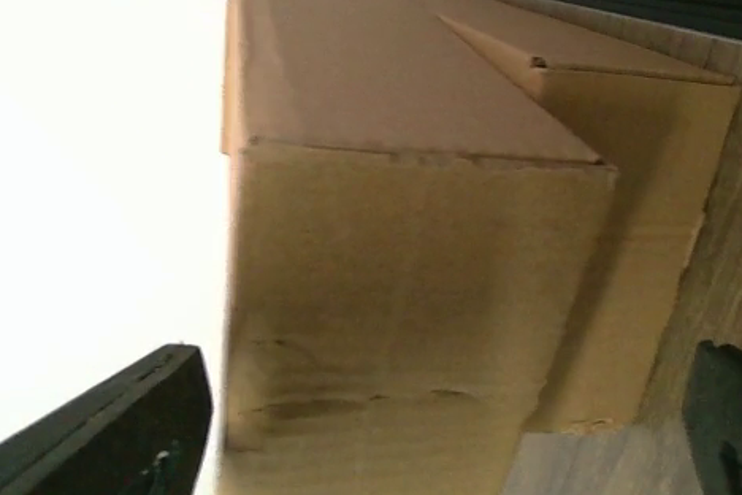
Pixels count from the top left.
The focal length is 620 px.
how much to move the arm left or right and up or down so it lines up with the box near [420, 213]
Use metres.
left: 0.00 m and up: 0.03 m
Report the depth value at the box near [420, 213]. Use metres.
around 0.09 m
